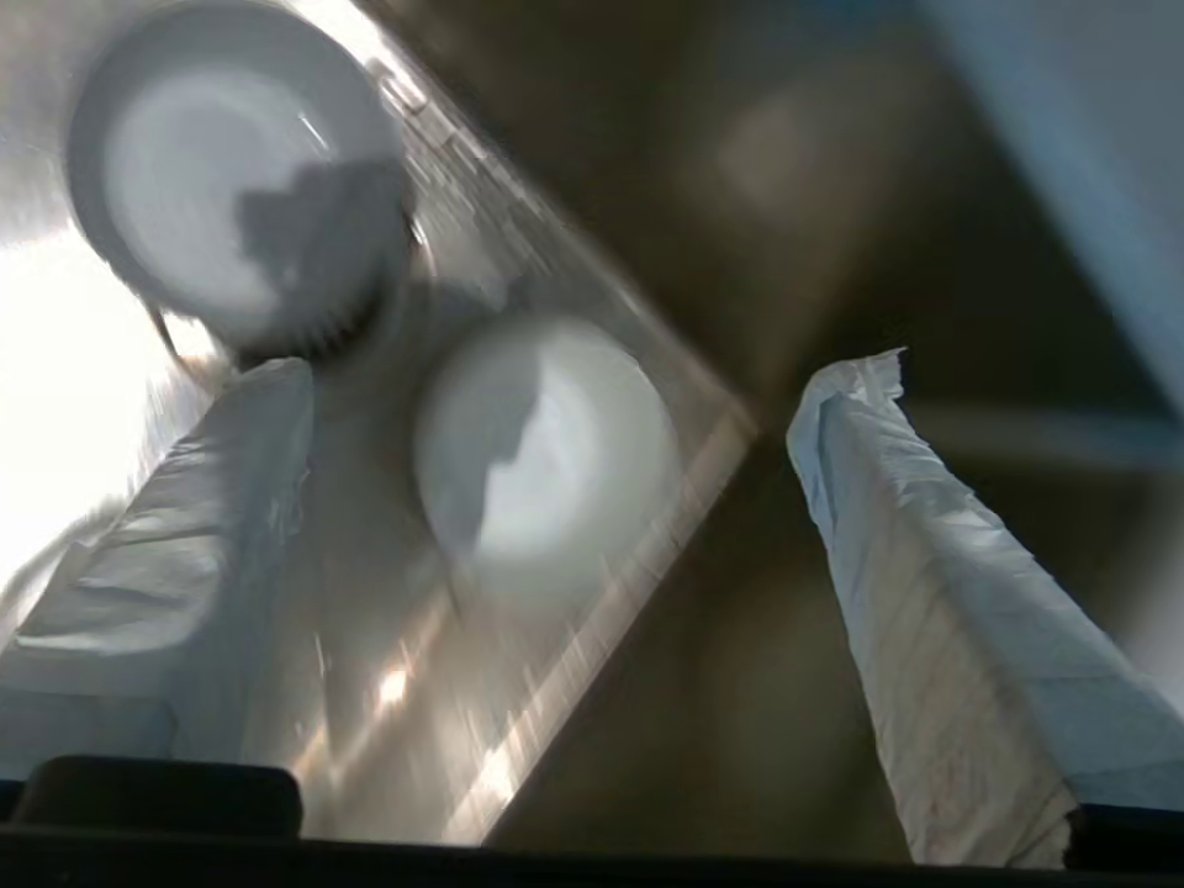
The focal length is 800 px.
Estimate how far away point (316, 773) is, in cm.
36.4
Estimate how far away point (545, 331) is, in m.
0.36
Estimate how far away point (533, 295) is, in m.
0.37
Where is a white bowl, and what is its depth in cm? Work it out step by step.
Location: (544, 427)
Endpoints: (436, 537), (645, 377)
Size in pixels = sqrt((645 - 436)**2 + (537 - 377)**2) = 263 px
Actual size ~ 12.2 cm
Distance = focal length * actual size / size in pixels = 800 * 12.2 / 263 = 37.1 cm
